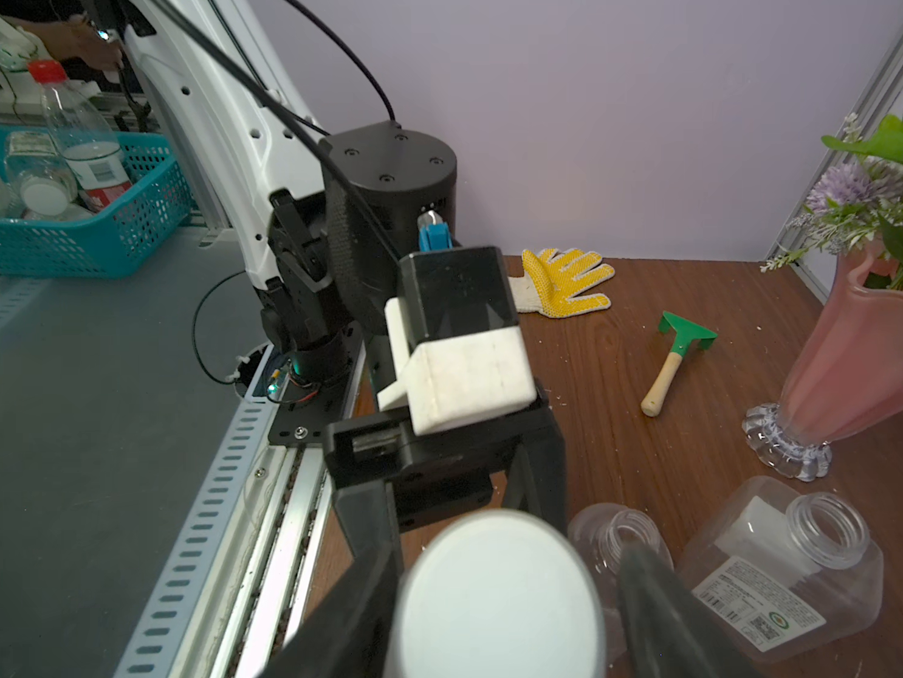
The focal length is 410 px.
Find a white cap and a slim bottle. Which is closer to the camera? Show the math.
White cap: at (499, 621), depth ≈ 7.1 cm
Slim bottle: at (87, 144), depth ≈ 59.6 cm
Compare the depths: 7.1 < 59.6
Answer: white cap
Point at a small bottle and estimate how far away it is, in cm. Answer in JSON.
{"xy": [783, 562], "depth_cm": 26.4}
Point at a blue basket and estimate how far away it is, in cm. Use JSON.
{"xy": [103, 245], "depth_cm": 57.9}
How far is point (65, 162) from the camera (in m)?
0.605
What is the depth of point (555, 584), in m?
0.075
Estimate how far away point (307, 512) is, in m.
0.403
